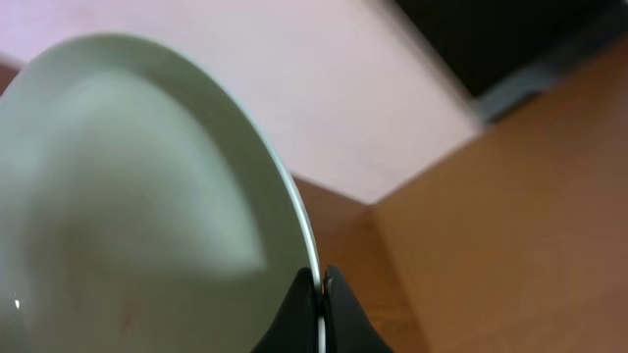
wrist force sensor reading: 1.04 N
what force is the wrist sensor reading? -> the wrist force sensor reads 1.04 N.
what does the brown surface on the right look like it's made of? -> it looks like wood or cardboard, though it's too blurry to be certain.
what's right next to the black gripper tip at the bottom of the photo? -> the rim of a pale, rounded plate-like object is right next to the gripper tip.
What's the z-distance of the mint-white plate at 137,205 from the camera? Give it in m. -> 0.114 m
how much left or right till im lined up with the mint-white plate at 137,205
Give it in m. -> Left 0.063 m
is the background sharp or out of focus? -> the background is quite blurry and out of focus.
